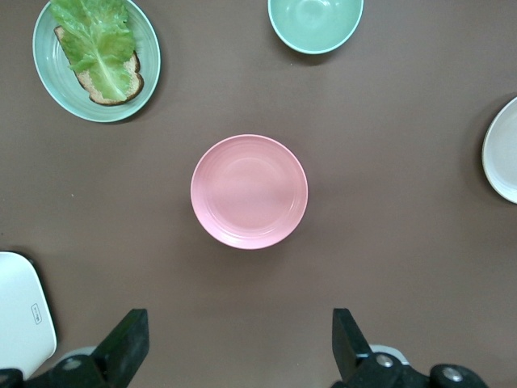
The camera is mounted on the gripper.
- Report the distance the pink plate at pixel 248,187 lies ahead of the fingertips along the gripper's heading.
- Approximately 392 millimeters.
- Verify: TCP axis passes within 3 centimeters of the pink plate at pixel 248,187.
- No.
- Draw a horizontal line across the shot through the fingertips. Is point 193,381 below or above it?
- Below.
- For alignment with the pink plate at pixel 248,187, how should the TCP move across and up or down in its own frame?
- 13 millimeters left and 45 millimeters up.
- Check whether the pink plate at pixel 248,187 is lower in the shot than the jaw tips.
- No.
